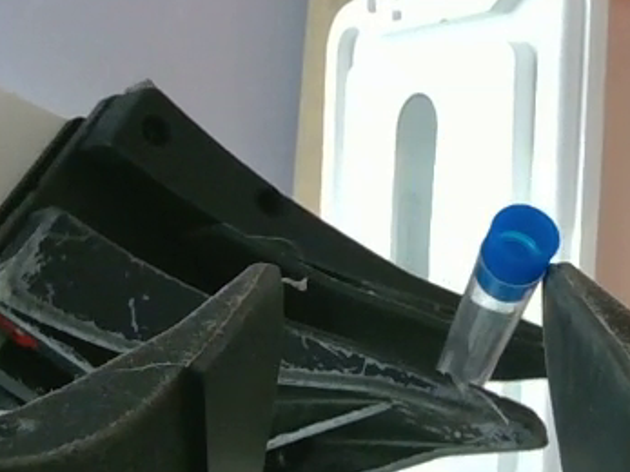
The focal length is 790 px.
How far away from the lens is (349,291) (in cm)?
19.0

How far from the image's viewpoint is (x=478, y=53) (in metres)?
0.341

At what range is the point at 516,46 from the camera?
1.035 ft

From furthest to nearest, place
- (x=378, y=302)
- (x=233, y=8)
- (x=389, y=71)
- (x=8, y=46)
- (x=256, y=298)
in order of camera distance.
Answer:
(x=233, y=8), (x=8, y=46), (x=389, y=71), (x=378, y=302), (x=256, y=298)

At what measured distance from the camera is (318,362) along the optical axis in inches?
6.99

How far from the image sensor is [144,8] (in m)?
0.853

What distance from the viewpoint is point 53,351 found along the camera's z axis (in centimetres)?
18.4

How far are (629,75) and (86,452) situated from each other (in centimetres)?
31.2

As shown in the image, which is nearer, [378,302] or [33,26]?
[378,302]

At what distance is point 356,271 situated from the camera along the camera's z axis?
19.1 cm

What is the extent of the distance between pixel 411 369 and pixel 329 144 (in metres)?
0.302

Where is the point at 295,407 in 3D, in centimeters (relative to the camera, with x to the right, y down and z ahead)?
(-0.4, 4.0, 19.1)

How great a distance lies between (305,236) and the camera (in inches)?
7.65

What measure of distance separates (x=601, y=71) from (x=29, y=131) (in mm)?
204

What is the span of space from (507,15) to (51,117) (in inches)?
8.10

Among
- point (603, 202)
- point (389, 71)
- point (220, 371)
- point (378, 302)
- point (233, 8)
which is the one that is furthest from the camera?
point (233, 8)

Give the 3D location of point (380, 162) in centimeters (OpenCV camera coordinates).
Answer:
(3.5, -3.9, 41.5)

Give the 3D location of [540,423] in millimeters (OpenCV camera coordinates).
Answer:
(51, 43, 177)

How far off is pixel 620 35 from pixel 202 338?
0.276m

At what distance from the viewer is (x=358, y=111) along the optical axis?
0.438 metres

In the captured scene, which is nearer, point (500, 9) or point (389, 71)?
point (500, 9)

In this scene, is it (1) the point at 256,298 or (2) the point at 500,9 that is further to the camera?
(2) the point at 500,9

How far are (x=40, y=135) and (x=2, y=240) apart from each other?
33mm
